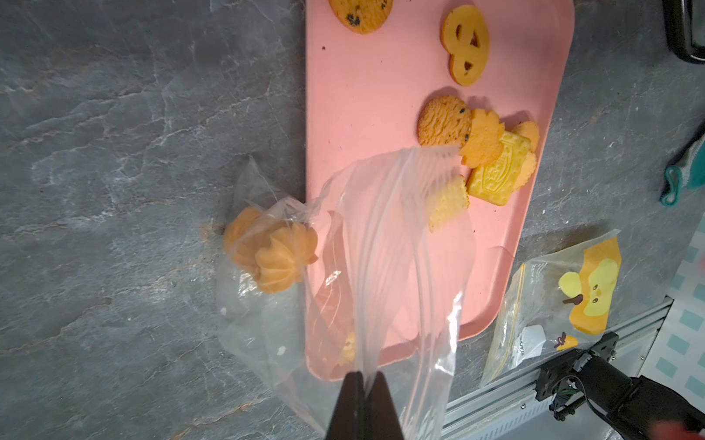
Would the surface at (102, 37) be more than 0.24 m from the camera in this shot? No.
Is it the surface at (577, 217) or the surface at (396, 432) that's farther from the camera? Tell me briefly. The surface at (577, 217) is more distant.
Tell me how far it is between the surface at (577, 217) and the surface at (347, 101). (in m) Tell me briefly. Best guess: 0.329 m.
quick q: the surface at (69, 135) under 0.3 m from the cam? Yes.
